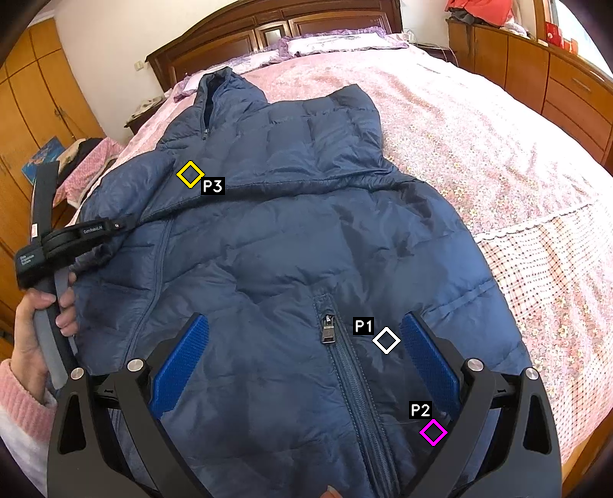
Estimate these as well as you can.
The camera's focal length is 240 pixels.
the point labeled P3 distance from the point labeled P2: 14.7in.
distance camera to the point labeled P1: 5.3in.
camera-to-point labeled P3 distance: 11.5in.
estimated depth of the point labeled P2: 3.6in.
